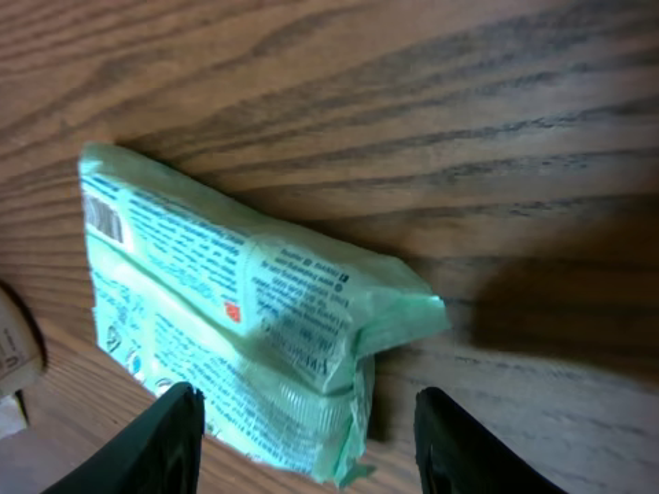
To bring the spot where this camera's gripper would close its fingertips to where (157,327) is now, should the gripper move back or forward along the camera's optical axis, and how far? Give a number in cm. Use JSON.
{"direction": "forward", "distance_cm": 3.4}

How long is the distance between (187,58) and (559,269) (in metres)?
0.11

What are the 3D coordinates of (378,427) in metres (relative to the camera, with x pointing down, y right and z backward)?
(0.053, 0.014, -0.131)

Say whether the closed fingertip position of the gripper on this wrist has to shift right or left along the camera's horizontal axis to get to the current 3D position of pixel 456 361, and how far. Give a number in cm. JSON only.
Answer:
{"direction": "right", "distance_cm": 3.3}

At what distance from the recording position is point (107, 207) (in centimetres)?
12.9

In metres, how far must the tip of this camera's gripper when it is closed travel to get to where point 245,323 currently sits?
0.03

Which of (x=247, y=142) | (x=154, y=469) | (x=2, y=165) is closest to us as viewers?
(x=154, y=469)

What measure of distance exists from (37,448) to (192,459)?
323 millimetres

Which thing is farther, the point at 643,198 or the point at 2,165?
the point at 2,165

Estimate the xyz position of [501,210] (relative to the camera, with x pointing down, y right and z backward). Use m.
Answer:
(-0.007, 0.035, -0.092)

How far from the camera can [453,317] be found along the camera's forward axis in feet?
0.35

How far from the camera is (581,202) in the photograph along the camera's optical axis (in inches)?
3.31

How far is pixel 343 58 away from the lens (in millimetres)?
99

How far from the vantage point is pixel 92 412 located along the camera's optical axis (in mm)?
244

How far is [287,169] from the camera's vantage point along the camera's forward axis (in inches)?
4.62

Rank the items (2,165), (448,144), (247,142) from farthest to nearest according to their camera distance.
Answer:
(2,165) → (247,142) → (448,144)

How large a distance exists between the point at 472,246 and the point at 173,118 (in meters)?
0.10

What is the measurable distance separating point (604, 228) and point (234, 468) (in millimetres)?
164

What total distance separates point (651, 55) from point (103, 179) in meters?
0.13

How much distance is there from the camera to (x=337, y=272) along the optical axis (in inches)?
3.57

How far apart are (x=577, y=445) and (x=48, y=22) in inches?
7.95

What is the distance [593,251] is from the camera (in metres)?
0.09

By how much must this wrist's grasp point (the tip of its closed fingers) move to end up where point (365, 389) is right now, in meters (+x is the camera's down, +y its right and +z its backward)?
(-0.001, 0.011, -0.009)

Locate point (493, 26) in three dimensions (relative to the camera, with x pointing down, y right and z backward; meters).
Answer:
(-0.040, 0.030, -0.082)

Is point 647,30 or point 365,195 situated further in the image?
point 365,195

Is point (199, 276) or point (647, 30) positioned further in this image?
point (199, 276)

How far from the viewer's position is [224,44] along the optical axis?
11.5cm
